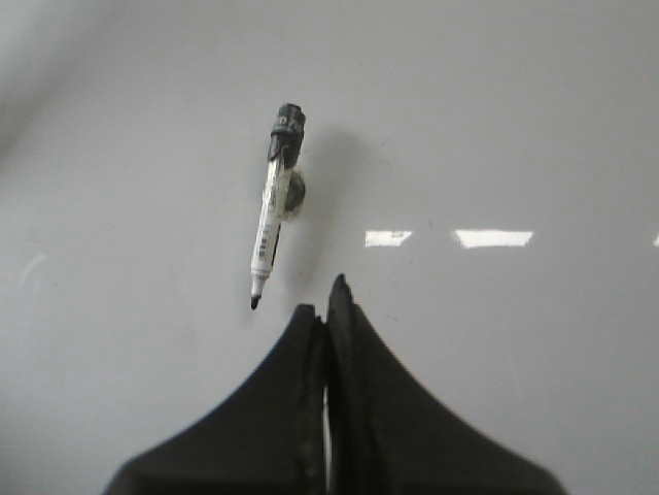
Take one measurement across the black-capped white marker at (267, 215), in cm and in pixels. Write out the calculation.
Actual size ≈ 12.6 cm
Edge pixels: (251, 288), (294, 105)
Size in the image = √((294 - 251)² + (288 - 105)²) = 188 px
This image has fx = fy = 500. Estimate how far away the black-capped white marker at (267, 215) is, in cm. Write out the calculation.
Depth = focal length × actual size / size in the image = 500 × 12.6 / 188 = 33.5 cm
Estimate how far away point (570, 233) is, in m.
0.354
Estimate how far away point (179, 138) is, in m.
0.370
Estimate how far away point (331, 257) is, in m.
0.357
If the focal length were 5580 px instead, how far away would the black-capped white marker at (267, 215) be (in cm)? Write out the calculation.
Depth = focal length × actual size / size in the image = 5580 × 12.6 / 188 = 374.0 cm
